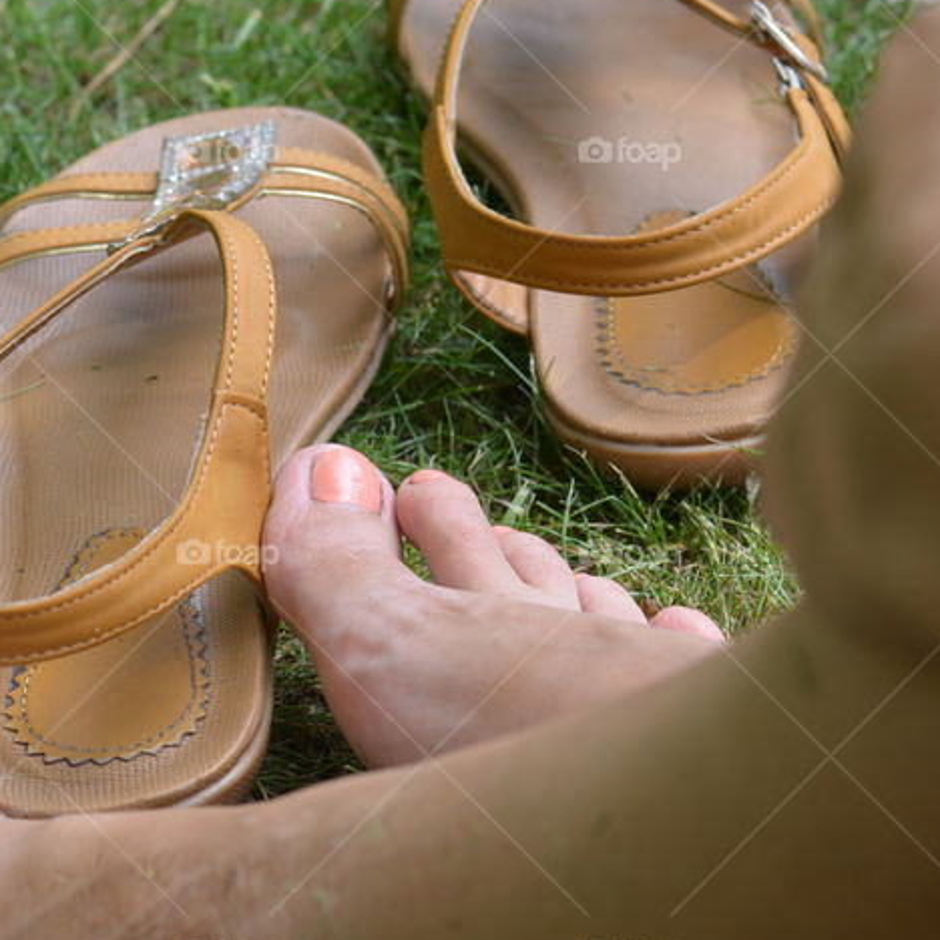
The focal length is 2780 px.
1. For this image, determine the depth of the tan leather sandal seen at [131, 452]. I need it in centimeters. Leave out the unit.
60
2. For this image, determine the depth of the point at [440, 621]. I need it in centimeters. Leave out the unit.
54
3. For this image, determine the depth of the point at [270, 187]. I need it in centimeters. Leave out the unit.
63
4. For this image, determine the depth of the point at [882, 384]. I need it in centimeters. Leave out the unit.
38
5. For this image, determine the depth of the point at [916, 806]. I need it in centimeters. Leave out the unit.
40
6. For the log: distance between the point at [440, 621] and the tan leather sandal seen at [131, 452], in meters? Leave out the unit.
0.10
